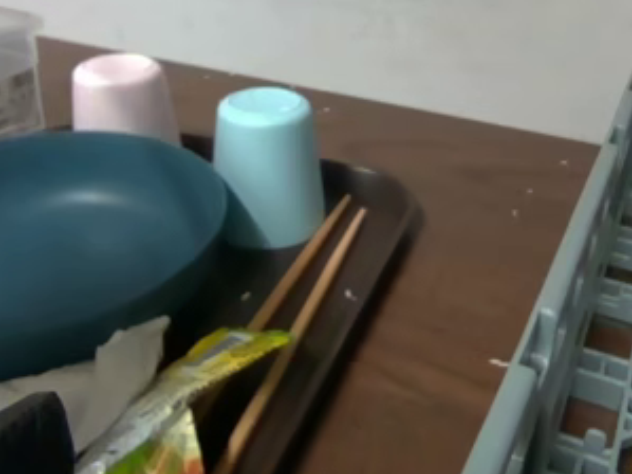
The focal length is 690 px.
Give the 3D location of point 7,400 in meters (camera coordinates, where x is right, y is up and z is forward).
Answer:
(-0.122, -0.065, 0.301)

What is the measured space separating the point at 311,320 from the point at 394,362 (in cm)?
5.1

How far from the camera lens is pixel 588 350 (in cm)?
34.2

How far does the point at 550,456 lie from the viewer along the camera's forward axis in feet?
0.921

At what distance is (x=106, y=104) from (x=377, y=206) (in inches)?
7.37

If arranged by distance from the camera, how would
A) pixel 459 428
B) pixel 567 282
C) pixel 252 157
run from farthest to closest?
pixel 252 157 > pixel 459 428 > pixel 567 282

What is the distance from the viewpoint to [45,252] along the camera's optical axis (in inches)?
17.04

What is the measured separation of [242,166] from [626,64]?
0.342 m

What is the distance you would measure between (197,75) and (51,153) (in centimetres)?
28.1

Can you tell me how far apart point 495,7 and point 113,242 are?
0.361 meters

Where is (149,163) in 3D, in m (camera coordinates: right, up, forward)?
(-0.103, 0.047, 0.456)

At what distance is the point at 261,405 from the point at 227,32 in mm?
472

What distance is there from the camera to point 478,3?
0.569 metres

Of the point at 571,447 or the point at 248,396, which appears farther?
the point at 248,396

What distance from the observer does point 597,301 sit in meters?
0.377

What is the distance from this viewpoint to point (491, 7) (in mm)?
565

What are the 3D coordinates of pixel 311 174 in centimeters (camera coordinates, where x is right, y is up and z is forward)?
(-0.1, 3.9, 42.7)

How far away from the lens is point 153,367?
31.1 centimetres

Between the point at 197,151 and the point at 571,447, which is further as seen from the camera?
the point at 197,151

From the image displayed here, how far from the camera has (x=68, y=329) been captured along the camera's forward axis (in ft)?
1.024

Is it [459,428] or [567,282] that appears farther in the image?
[459,428]

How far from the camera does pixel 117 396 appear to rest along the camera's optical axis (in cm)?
29.2

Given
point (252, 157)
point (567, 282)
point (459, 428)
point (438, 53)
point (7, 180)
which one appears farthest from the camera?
point (438, 53)
